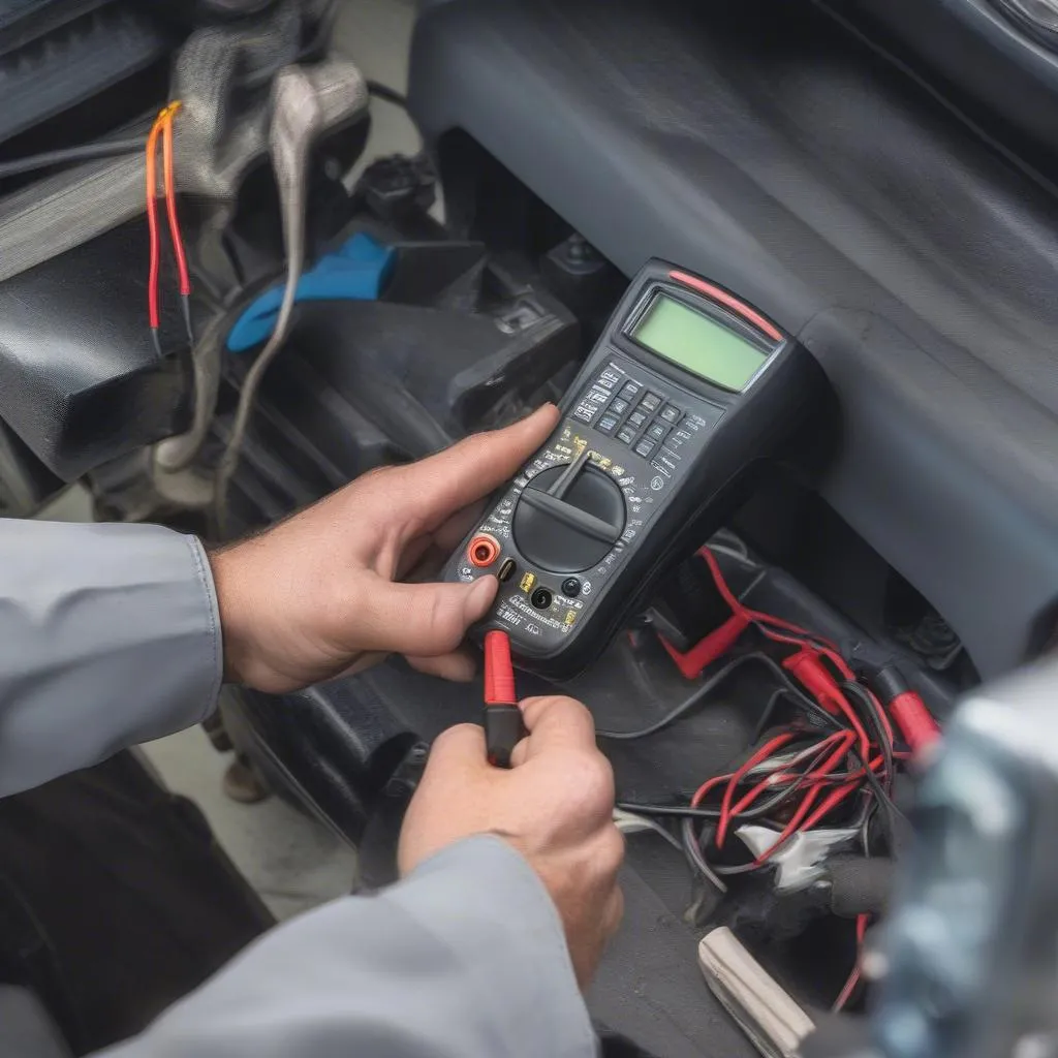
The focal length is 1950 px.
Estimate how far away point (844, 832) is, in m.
0.887
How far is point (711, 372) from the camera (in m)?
0.906
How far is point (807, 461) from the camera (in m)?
0.919
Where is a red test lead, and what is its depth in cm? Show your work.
Location: (500, 702)
Edge pixels: (497, 631), (503, 767)
Size in the image = √((503 - 497)² + (767 - 631)²) = 136 px
Physical size ≈ 5.9 cm
Depth = focal length × physical size / size in the image = 1950 × 5.9 / 136 = 84.6 cm
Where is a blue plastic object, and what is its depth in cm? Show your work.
Location: (320, 284)
Edge pixels: (227, 338), (393, 249)
Size in the image = √((393 - 227)² + (338 - 249)²) = 188 px
Physical size ≈ 10.2 cm
Depth = focal length × physical size / size in the image = 1950 × 10.2 / 188 = 105.8 cm
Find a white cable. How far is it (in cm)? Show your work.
Location: (293, 206)
Edge pixels: (223, 532), (306, 75)
Size in the image = √((306 - 223)² + (532 - 75)²) = 464 px
Physical size ≈ 23.9 cm
Depth = focal length × physical size / size in the image = 1950 × 23.9 / 464 = 100.4 cm
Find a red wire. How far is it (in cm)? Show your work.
Location: (153, 224)
Edge pixels: (153, 328), (162, 113)
Size in the image = √((162 - 153)² + (328 - 113)²) = 215 px
Physical size ≈ 10.6 cm
Depth = focal length × physical size / size in the image = 1950 × 10.6 / 215 = 96.1 cm
